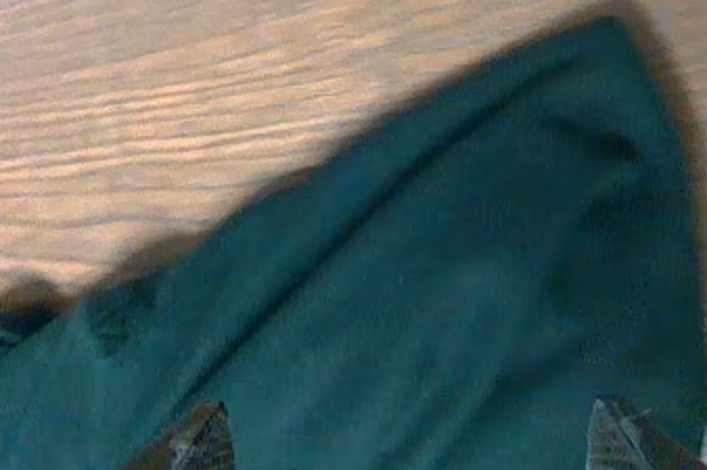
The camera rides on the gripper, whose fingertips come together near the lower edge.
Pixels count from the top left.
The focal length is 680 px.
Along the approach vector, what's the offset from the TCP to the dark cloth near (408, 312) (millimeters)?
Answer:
The dark cloth near (408, 312) is 132 mm ahead.
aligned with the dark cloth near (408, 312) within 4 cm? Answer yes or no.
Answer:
no
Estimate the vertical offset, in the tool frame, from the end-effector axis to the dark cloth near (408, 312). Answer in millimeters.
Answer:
Go 63 mm down.
